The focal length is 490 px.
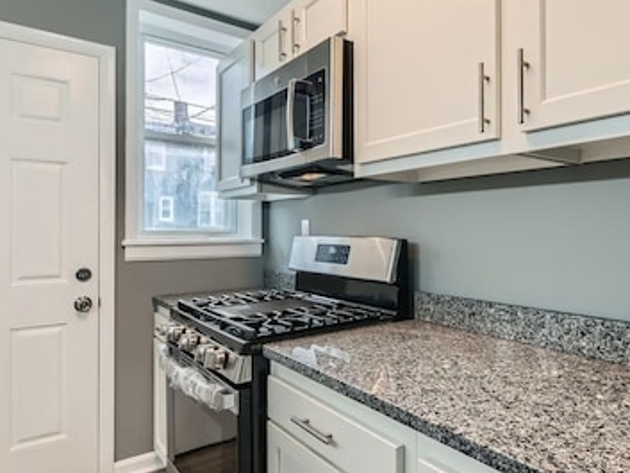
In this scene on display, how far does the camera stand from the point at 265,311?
185 centimetres

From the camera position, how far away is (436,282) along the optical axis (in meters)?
1.72

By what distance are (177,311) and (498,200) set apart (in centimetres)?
133

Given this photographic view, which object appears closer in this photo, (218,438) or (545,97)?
(545,97)

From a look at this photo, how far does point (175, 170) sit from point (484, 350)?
6.62ft

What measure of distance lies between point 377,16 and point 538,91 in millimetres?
652

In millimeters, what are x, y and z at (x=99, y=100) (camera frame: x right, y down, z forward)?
(-1013, -654, 2505)

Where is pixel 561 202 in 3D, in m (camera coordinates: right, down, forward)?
(0.70, -0.10, 1.31)

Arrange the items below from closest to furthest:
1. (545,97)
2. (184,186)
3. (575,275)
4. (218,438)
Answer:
(545,97), (575,275), (218,438), (184,186)

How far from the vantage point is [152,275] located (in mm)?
2628

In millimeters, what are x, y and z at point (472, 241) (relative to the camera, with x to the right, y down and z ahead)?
(527, 17, 1576)

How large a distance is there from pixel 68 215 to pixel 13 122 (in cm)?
45

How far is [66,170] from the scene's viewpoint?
2.44 metres

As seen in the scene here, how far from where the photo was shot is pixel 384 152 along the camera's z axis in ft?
4.81

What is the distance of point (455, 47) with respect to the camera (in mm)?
1197

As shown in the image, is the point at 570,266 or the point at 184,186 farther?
the point at 184,186

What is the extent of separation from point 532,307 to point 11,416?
2.26m

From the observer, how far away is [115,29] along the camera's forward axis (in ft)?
8.30

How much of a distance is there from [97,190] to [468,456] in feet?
7.28

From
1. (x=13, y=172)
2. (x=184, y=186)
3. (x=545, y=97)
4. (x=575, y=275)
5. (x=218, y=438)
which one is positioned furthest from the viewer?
(x=184, y=186)

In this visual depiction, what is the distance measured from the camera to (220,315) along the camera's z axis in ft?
5.76

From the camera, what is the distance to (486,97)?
3.67ft

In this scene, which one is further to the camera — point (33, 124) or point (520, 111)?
point (33, 124)
